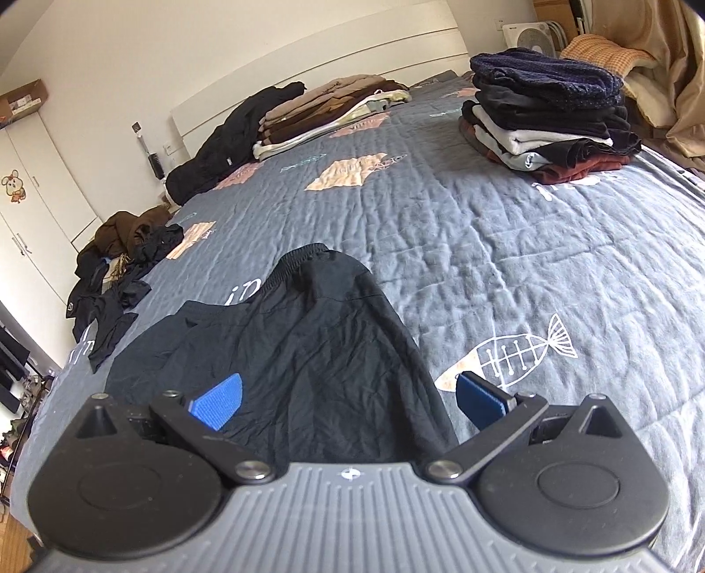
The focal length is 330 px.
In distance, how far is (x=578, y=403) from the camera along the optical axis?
8.16 inches

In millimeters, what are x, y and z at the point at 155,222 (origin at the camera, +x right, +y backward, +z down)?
(-809, -1171, -307)

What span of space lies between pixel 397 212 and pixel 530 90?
0.339 metres

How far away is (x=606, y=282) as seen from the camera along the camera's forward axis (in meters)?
0.268

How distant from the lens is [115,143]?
1637 millimetres

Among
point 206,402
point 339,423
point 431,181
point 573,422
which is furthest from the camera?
point 431,181

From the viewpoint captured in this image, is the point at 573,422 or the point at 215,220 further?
the point at 215,220

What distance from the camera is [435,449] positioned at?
22.7 centimetres

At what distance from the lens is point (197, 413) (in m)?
0.083

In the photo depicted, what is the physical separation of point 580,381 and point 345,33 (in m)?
1.783

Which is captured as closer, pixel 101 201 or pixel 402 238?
pixel 402 238

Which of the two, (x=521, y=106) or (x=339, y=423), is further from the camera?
(x=521, y=106)

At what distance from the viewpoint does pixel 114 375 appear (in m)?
0.382

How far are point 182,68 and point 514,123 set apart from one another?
1876mm

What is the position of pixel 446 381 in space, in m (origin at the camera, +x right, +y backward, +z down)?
(0.088, -0.284, 0.078)

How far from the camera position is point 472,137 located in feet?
2.127

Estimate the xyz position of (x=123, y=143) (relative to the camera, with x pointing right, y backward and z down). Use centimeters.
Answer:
(-152.9, -164.6, -103.2)

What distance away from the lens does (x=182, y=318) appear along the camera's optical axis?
0.511m

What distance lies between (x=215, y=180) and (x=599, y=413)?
1.540m

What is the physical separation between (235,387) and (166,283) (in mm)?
722

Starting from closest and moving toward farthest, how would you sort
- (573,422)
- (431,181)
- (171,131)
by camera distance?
(573,422)
(431,181)
(171,131)

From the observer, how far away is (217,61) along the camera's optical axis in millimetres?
1368

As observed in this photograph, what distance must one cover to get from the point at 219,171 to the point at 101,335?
964 mm
